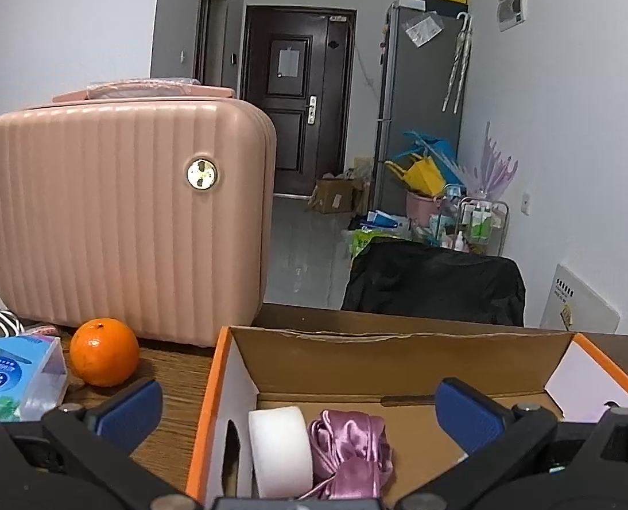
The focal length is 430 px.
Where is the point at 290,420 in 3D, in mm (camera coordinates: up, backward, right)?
(-98, -240, -13)

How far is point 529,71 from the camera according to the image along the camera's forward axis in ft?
5.409

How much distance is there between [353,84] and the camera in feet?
14.296

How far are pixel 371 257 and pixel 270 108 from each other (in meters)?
3.728

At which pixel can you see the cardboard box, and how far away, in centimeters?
(394, 352), 34.0 centimeters

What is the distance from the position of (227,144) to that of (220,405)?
201 mm

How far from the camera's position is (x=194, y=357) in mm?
398

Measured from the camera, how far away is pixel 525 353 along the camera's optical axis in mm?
354

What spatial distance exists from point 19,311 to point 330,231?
332.6 cm

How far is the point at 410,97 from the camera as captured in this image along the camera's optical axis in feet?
8.887

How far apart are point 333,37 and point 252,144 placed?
4468 mm

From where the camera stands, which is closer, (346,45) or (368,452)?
(368,452)

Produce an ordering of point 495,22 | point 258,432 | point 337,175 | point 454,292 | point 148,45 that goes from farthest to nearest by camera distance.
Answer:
1. point 337,175
2. point 148,45
3. point 495,22
4. point 454,292
5. point 258,432

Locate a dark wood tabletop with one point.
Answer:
(175, 380)

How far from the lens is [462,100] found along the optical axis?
268.3cm

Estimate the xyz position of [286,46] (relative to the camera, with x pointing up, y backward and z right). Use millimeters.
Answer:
(2259, -4259, -280)

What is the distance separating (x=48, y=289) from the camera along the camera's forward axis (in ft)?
1.238

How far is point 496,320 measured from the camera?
1.109 metres

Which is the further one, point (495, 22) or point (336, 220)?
point (336, 220)
